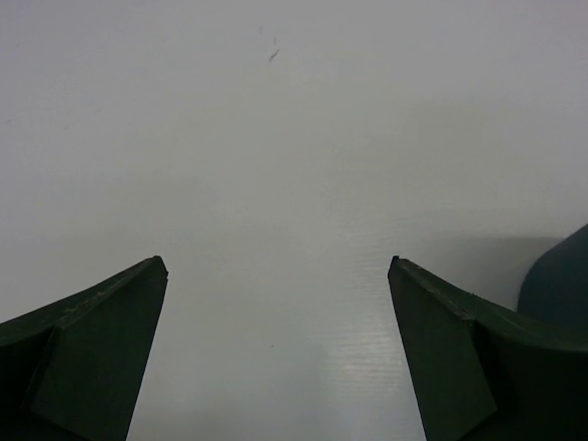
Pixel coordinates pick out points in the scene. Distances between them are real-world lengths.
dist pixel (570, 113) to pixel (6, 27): 56.8 centimetres
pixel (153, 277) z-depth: 14.0 centimetres
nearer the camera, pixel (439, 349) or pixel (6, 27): Pixel (439, 349)
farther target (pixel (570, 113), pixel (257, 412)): Pixel (570, 113)
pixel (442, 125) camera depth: 35.2 centimetres
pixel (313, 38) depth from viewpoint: 39.7 centimetres
